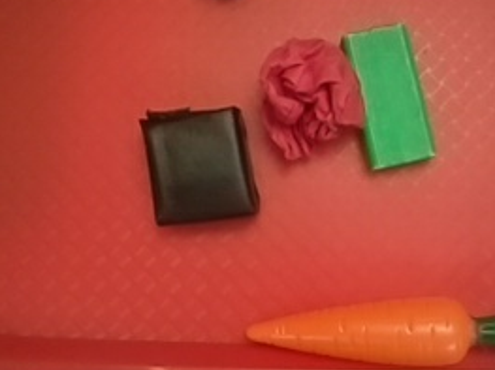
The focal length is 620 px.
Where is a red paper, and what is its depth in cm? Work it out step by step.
Pixel: (305, 98)
Edges: (282, 45), (330, 141)
Apparent span = sqrt((330 - 282)^2 + (141 - 45)^2) = 107 px
Real span ≈ 4.3 cm
Depth = focal length * real span / apparent span = 620 * 4.3 / 107 = 24.9 cm
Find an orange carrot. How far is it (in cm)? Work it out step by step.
Pixel: (388, 329)
Edges: (398, 301), (398, 365)
Apparent span = 365 - 301 = 64 px
Real span ≈ 2.6 cm
Depth = focal length * real span / apparent span = 620 * 2.6 / 64 = 25.2 cm
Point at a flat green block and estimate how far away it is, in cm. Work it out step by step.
Pixel: (388, 98)
Edges: (374, 28), (405, 166)
Apparent span = sqrt((405 - 374)^2 + (166 - 28)^2) = 141 px
Real span ≈ 6.2 cm
Depth = focal length * real span / apparent span = 620 * 6.2 / 141 = 27.3 cm
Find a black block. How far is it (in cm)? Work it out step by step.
Pixel: (200, 164)
Edges: (192, 110), (209, 220)
Apparent span = sqrt((209 - 192)^2 + (220 - 110)^2) = 111 px
Real span ≈ 4.6 cm
Depth = focal length * real span / apparent span = 620 * 4.6 / 111 = 25.7 cm
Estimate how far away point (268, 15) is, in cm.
28.4
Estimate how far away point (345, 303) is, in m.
0.27
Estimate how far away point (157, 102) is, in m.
0.28
